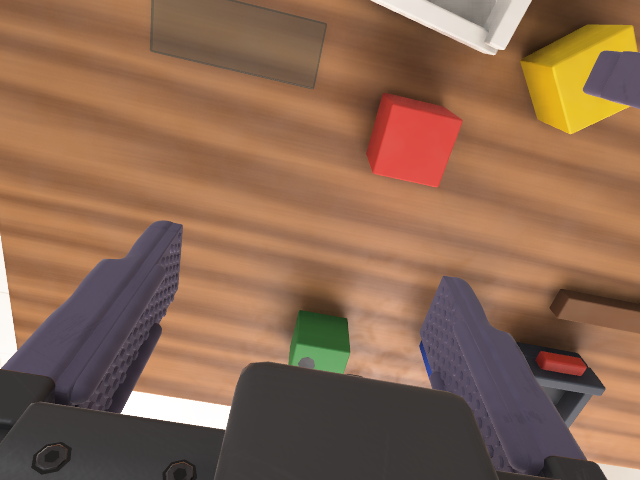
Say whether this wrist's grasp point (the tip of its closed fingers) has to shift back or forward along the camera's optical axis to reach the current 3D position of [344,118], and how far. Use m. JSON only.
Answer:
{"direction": "forward", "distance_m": 0.273}

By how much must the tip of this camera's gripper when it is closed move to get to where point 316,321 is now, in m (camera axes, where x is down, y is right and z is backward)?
(0.087, 0.000, -0.370)

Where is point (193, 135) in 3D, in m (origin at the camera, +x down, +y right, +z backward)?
(-0.109, -0.132, -0.439)

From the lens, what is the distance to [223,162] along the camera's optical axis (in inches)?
17.81

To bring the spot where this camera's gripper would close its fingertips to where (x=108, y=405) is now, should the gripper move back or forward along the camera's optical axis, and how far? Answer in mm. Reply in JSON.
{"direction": "back", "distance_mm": 55}

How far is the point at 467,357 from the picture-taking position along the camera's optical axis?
120 mm

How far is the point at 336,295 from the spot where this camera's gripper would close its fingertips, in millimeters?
379

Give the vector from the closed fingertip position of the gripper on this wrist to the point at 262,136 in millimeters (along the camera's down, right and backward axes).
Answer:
(-124, -56, -282)

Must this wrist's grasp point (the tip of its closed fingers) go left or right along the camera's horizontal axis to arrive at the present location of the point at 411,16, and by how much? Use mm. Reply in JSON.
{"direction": "right", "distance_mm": 80}

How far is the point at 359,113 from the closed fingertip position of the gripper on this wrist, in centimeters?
31.0

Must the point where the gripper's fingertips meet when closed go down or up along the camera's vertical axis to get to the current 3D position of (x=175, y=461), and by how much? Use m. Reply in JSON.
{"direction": "down", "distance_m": 0.017}

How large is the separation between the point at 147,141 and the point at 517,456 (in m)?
0.443

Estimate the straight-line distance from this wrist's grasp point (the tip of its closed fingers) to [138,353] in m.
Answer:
0.063

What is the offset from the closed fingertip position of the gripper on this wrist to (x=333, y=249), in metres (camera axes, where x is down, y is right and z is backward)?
(-0.004, 0.020, -0.344)

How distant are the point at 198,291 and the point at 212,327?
2.30 inches

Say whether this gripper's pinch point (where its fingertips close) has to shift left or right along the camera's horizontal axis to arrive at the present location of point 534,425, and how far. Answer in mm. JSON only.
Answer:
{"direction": "right", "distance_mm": 54}

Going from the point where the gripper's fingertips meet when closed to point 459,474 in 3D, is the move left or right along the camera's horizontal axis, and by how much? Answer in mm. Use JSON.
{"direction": "right", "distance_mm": 19}

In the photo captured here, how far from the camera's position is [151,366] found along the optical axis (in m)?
0.589

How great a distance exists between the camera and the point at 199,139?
0.441 m

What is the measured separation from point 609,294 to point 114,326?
60.0cm
